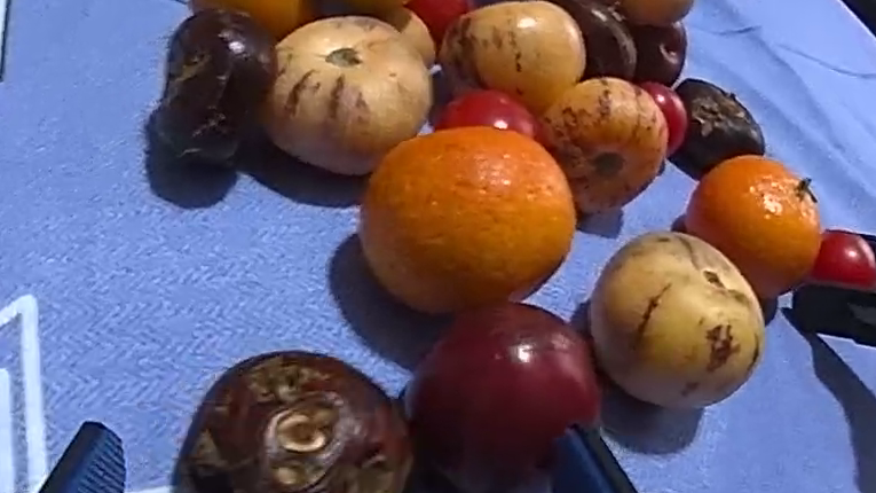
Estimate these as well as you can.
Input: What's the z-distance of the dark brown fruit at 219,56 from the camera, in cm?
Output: The depth is 15.5 cm.
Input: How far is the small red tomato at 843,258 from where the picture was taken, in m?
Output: Roughly 0.196 m.
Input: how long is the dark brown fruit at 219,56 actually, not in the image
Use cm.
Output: Roughly 3.6 cm at its longest.
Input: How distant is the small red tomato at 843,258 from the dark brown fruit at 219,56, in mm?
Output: I get 210 mm.
